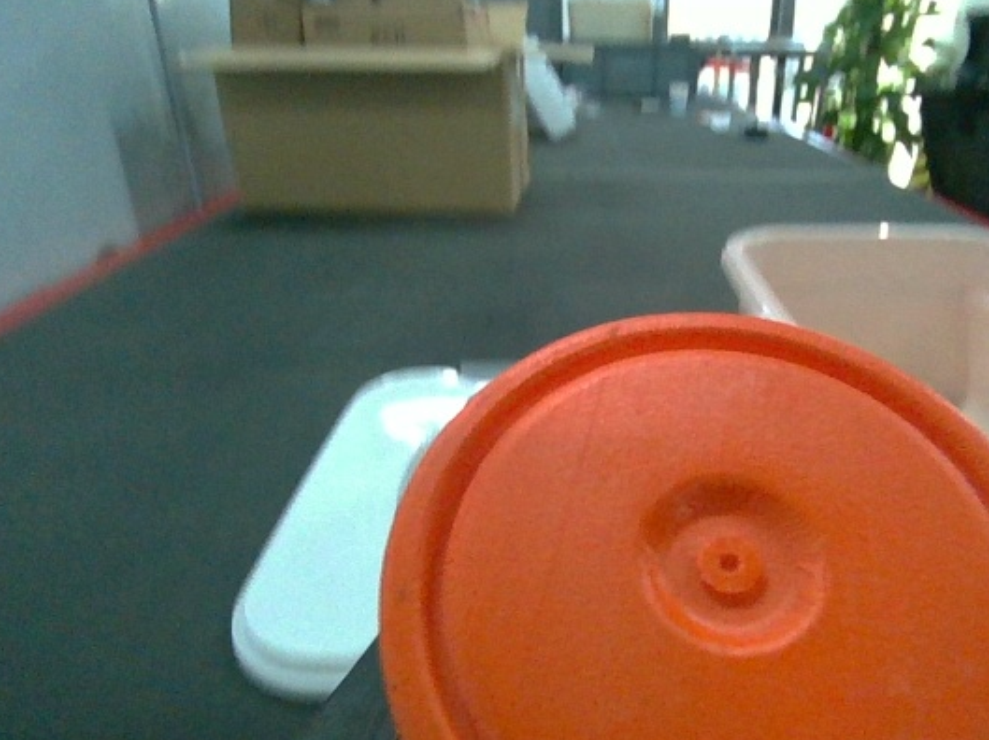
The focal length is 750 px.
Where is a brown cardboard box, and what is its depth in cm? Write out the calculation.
Position in the image: (408, 21)
Endpoints: (303, 22), (487, 22)
Size in pixels = 487 - 303 = 184 px
True size ≈ 27.6 cm
Depth = focal length · true size / size in pixels = 750 · 27.6 / 184 = 112.5 cm
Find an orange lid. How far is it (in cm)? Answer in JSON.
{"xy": [718, 578], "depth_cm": 6.4}
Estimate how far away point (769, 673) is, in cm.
6.2
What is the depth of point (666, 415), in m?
0.07
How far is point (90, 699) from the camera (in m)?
0.37
